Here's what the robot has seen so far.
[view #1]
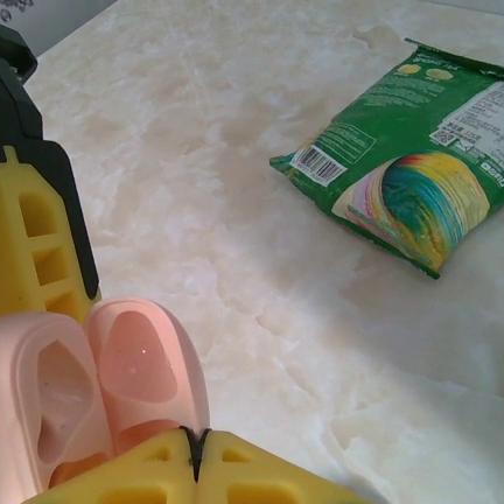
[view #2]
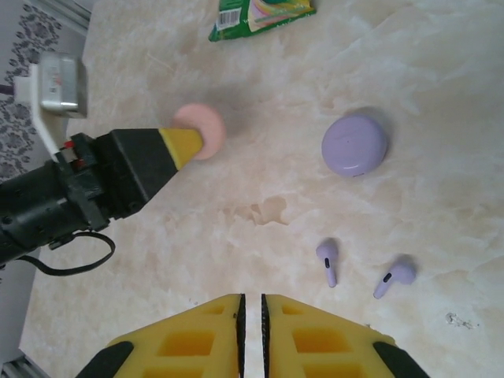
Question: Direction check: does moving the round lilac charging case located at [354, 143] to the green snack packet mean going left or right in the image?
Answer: Left

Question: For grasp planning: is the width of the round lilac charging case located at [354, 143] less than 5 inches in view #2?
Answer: Yes

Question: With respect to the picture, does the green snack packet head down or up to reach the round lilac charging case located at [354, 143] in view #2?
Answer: Down

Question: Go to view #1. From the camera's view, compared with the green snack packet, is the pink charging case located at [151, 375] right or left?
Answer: Left

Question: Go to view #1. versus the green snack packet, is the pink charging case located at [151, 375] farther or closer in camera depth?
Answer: Closer

